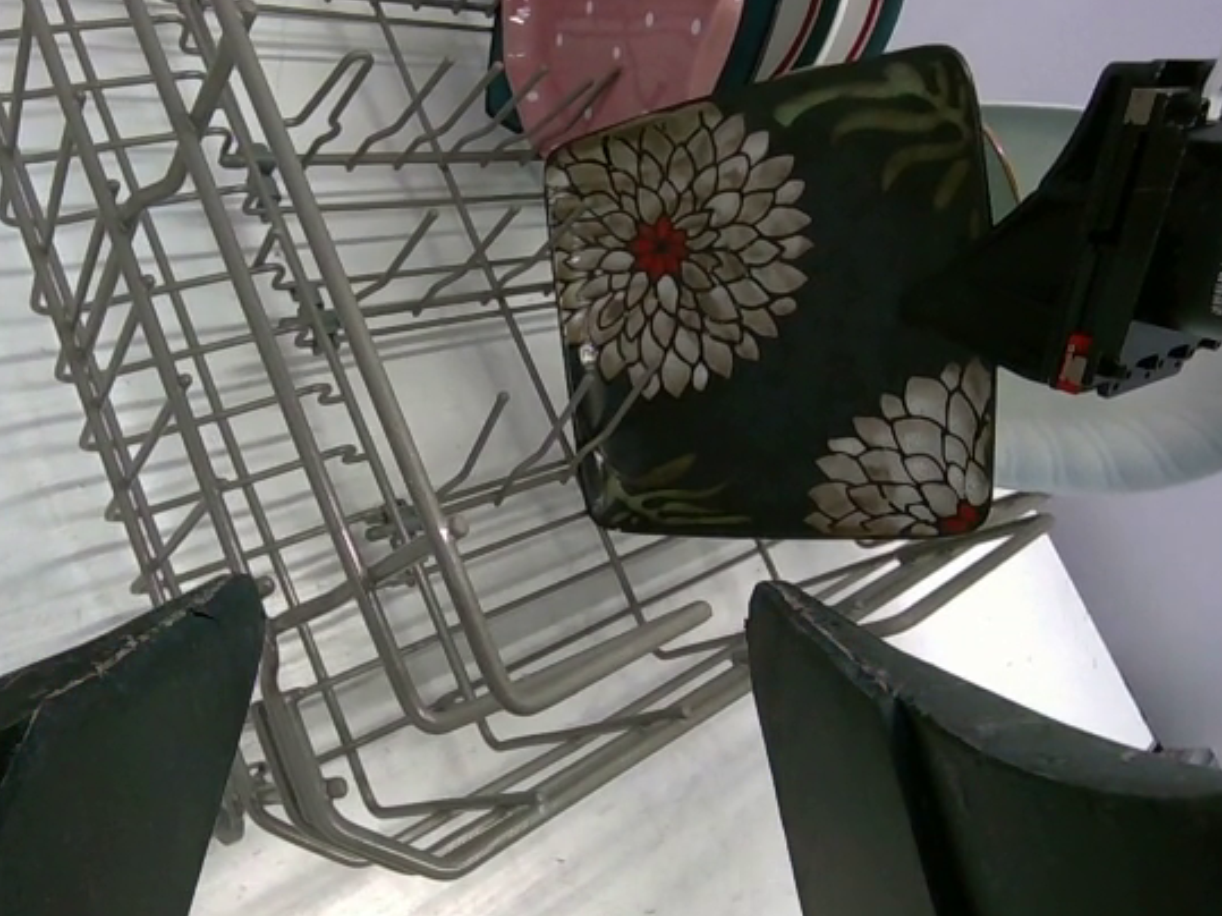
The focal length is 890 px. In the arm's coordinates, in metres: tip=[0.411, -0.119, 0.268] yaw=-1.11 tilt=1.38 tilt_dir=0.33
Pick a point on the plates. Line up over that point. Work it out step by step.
Plates: at (776, 286)
Where the gripper would land: (300, 712)
Gap right in the picture ≈ 0.184 m
Gap up in the picture ≈ 0.204 m
Picture right, in the arm's axes = (cos(yaw), sin(yaw)) = (cos(-1.11), sin(-1.11)) = (0.445, -0.896)
Picture up, in the arm's axes = (-sin(yaw), cos(yaw)) = (0.896, 0.445)
Move = gap right · picture right + gap up · picture up = 0.184 · (0.445, -0.896) + 0.204 · (0.896, 0.445) = (0.265, -0.074) m
New position = tip + move = (0.411, -0.119) + (0.265, -0.074) = (0.676, -0.193) m
Distance to move = √(0.265² + (-0.074)²) = 0.275 m
Lined up already (within 0.02 m)? 0.275 ≥ 0.02, so no
